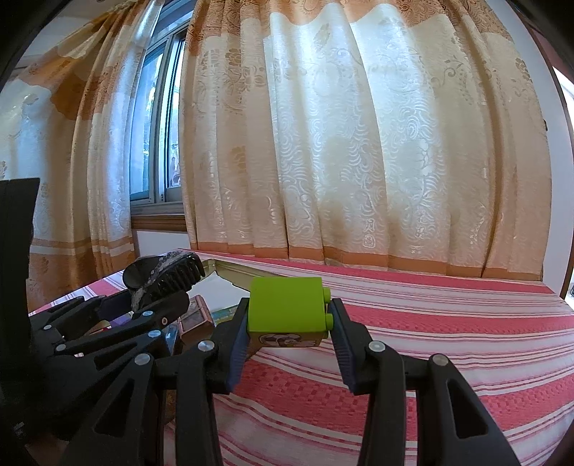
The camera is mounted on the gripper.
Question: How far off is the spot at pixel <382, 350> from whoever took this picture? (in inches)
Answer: 2.8 in

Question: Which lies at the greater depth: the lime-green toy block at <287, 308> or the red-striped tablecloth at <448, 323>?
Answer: the red-striped tablecloth

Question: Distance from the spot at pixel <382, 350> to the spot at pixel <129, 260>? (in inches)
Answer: 41.9 in

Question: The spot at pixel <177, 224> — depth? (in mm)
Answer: 728 mm

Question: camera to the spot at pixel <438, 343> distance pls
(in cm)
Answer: 22.1 cm

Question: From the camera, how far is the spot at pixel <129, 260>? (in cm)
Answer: 81.1 cm

